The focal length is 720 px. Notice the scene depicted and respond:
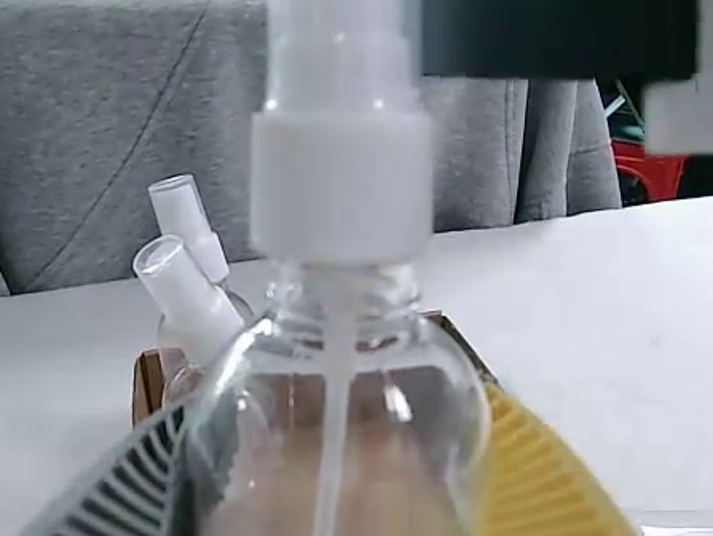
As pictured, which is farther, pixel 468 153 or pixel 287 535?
pixel 468 153

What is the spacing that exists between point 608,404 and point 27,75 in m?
0.407

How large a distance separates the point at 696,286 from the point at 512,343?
13.8 centimetres

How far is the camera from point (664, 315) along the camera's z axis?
0.445 meters

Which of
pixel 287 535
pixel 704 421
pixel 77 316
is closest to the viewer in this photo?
pixel 287 535

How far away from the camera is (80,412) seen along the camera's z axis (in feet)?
1.326

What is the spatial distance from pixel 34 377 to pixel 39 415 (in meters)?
0.042

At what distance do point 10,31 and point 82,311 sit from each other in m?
0.193

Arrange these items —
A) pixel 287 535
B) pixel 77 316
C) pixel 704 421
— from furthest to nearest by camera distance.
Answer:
pixel 77 316
pixel 704 421
pixel 287 535

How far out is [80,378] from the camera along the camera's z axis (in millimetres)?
434

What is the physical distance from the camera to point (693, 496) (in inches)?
12.38

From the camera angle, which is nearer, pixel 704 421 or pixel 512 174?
pixel 704 421

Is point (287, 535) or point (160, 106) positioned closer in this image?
point (287, 535)

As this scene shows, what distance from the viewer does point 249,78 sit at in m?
0.507

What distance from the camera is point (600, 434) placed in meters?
0.353

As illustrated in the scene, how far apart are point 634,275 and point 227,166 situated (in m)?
0.298

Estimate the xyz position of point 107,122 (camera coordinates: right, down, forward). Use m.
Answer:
(-0.175, -0.103, 0.498)

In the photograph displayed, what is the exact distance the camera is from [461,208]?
599 millimetres

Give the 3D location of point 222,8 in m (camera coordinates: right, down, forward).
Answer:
(-0.091, -0.176, 0.483)

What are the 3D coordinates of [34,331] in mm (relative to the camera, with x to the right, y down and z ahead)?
(-221, 43, 484)

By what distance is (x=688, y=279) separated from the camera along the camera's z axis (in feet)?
1.580

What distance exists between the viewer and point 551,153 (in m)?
0.582

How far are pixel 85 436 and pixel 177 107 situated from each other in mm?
239
